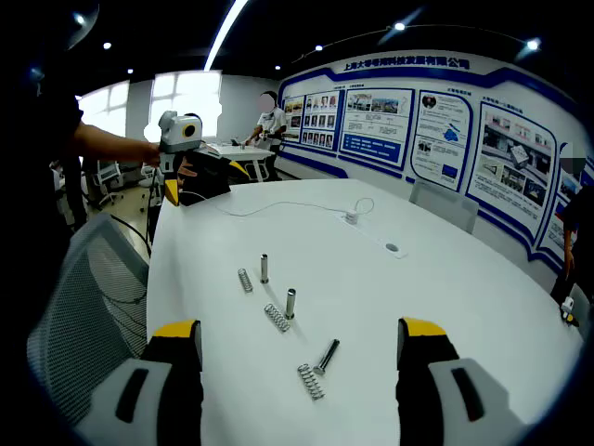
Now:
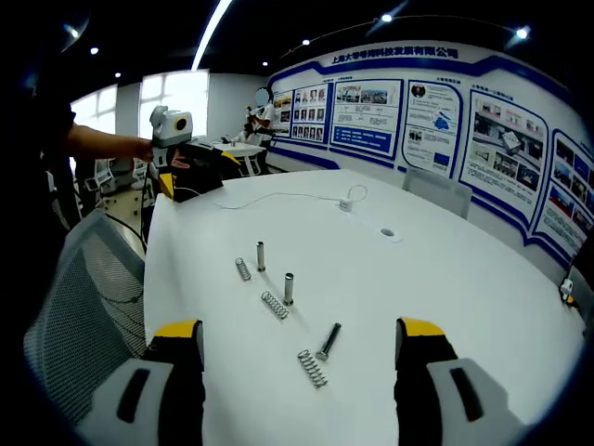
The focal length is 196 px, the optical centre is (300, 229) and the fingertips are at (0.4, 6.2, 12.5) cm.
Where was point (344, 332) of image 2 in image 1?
[342, 348]
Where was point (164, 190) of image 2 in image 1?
[169, 196]
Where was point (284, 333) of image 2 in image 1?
[284, 345]
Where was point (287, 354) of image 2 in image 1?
[286, 367]
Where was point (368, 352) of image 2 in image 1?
[365, 368]
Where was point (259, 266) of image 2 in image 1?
[262, 277]
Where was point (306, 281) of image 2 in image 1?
[307, 292]
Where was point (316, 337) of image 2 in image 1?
[315, 352]
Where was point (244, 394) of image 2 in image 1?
[242, 401]
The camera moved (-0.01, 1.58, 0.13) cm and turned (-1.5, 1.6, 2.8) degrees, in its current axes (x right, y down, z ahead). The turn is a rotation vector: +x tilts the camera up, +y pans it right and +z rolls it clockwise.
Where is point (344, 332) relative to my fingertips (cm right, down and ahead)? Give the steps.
Match in image 1: (342, 348)
Lens distortion: too large to triangulate
Estimated depth ≈ 24.4 cm
Right of the camera ≈ 6.2 cm
Down from the camera ≈ 14.5 cm
From the fingertips = (right, down, depth) - fingertips = (6.2, 14.5, 24.4) - (0.4, 6.2, 12.5) = (5.8, 8.3, 11.9) cm
Between the fingers? no
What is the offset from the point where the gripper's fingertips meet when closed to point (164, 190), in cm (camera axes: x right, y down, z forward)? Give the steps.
Match in image 1: (169, 196)
Lens distortion: too large to triangulate
Estimated depth ≈ 23.9 cm
Right of the camera ≈ -20.4 cm
Down from the camera ≈ -6.0 cm
From the fingertips = (right, down, depth) - fingertips = (-20.4, -6.0, 23.9) - (0.4, 6.2, 12.5) = (-20.8, -12.2, 11.4) cm
Between the fingers? no
